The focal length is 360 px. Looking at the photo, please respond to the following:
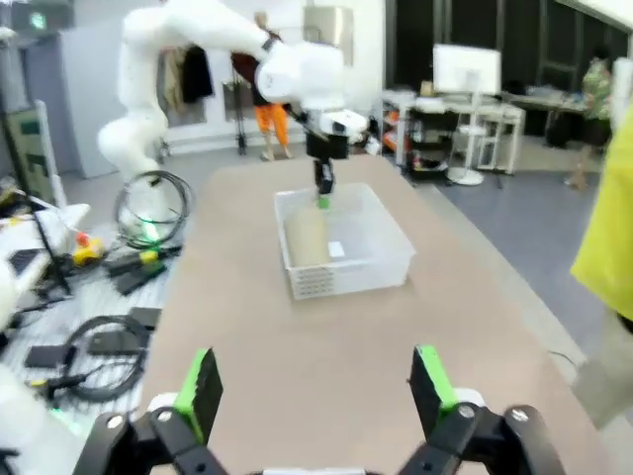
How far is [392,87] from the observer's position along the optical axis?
414.7 centimetres

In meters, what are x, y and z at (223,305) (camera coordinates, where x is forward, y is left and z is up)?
(0.588, 0.159, -0.090)

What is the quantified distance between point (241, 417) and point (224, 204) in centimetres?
62.2

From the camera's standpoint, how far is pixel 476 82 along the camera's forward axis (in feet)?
9.191

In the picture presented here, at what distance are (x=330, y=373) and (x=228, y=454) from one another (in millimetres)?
174

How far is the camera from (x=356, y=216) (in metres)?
0.838

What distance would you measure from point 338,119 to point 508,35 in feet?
15.936

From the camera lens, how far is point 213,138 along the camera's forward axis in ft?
13.332

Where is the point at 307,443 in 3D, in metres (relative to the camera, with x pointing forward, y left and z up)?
(0.380, 0.012, -0.224)

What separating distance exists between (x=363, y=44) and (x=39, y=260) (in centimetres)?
412.4

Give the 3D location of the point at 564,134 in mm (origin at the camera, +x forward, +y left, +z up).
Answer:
(4038, -3464, 1650)

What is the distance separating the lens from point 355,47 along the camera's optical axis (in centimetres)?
383.4

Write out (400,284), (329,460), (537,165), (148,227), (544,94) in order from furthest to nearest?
1. (544,94)
2. (537,165)
3. (148,227)
4. (400,284)
5. (329,460)

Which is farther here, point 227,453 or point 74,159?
point 74,159

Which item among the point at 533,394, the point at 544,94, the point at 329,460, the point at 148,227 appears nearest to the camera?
the point at 329,460

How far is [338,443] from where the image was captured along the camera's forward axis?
0.379 meters

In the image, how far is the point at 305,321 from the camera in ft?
1.824

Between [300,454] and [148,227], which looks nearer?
[300,454]

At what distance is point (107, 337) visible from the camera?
0.688 m

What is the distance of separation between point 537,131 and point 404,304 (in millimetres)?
5208

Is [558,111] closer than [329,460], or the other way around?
[329,460]

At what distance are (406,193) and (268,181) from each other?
395mm

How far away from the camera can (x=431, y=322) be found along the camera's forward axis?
53.9cm
